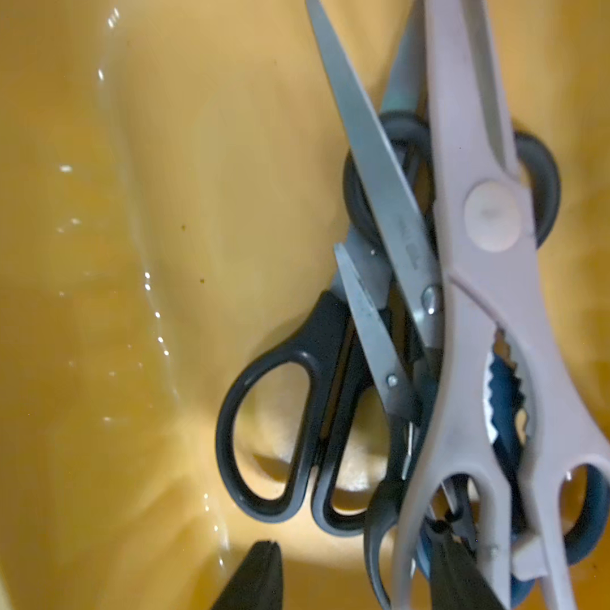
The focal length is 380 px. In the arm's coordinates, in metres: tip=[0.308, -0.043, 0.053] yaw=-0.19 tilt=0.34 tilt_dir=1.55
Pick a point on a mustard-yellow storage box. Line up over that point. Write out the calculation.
Mustard-yellow storage box: pixel (55, 352)
Going straight down, the gripper lands at: (359, 513)
Gap right in the picture ≈ -0.080 m
Gap up in the picture ≈ 0.049 m
Picture right, in the arm's axes = (cos(yaw), sin(yaw)) = (cos(-0.19), sin(-0.19)) = (0.982, -0.189)
Picture up, in the arm's axes = (-sin(yaw), cos(yaw)) = (0.189, 0.982)
Move = gap right × picture right + gap up × picture up = -0.080 × (0.982, -0.189) + 0.049 × (0.189, 0.982) = (-0.069, 0.063) m
Goal = tip + move = (0.308, -0.043) + (-0.069, 0.063) = (0.239, 0.020) m
Length of the move = √((-0.069)² + 0.063²) = 0.093 m
Lined up before the move (within 0.02 m)? 0.093 ≥ 0.02, so no
